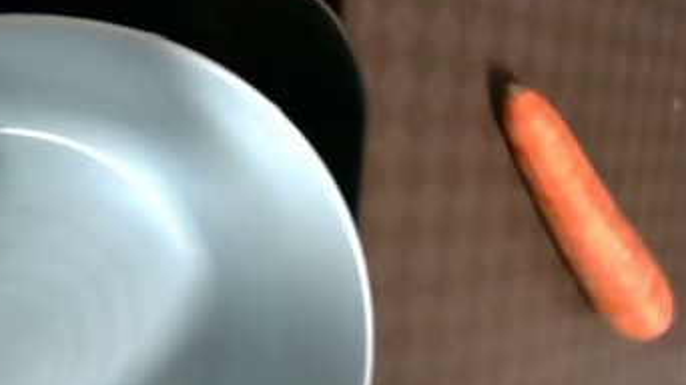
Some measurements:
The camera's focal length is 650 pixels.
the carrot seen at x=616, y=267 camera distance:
24 centimeters
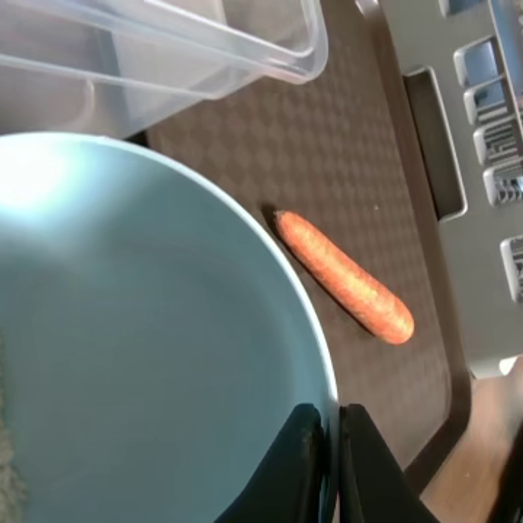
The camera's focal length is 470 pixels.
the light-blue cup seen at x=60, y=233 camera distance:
12 centimeters
